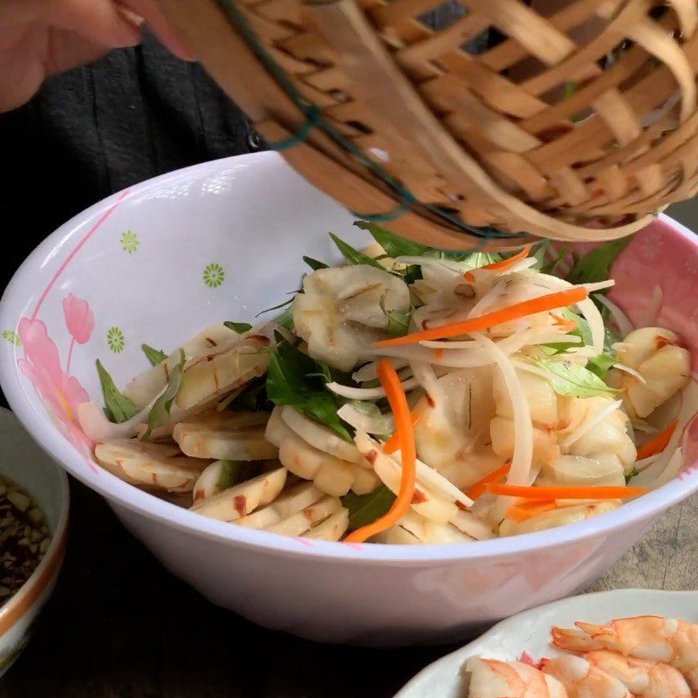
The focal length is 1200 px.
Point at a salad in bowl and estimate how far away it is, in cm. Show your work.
Position in the image: (409, 401)
Edge pixels: (82, 427), (688, 375)
Apparent size = √((688 − 82)² + (427 − 375)²) = 608 px
Real size ≈ 22.3 cm
Distance from the camera = focal length × real size ÷ apparent size = 1200 × 22.3 ÷ 608 = 44.0 cm
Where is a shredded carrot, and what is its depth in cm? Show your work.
Position in the image: (494, 318)
Edge pixels: (373, 345), (588, 291)
Apparent size = √((588 − 373)² + (345 − 291)²) = 222 px
Real size ≈ 7.9 cm
Distance from the camera = focal length × real size ÷ apparent size = 1200 × 7.9 ÷ 222 = 42.7 cm
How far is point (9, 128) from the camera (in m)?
0.566
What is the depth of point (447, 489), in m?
0.421
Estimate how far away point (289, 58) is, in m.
0.306
